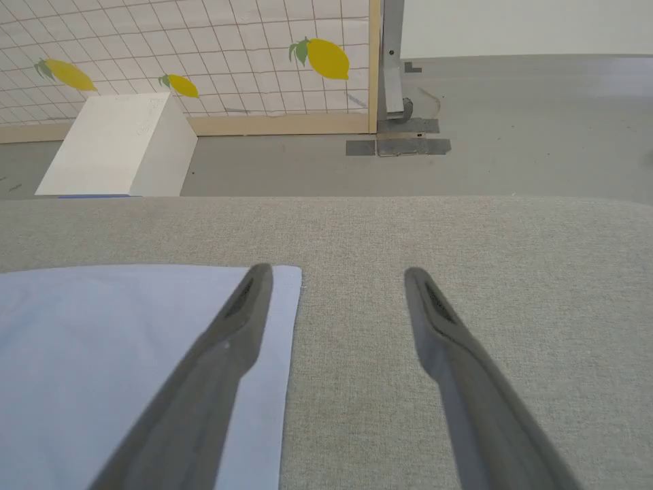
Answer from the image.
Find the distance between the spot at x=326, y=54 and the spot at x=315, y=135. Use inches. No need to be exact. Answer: The distance is about 9 in.
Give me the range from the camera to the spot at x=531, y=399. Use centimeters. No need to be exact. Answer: The camera is 23 cm from the spot at x=531, y=399.
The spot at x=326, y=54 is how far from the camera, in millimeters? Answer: Close to 663 mm.
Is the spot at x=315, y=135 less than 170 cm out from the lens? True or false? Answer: True
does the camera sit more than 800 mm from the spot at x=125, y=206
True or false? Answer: False
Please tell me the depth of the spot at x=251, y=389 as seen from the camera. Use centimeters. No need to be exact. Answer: The camera is 24 cm from the spot at x=251, y=389.
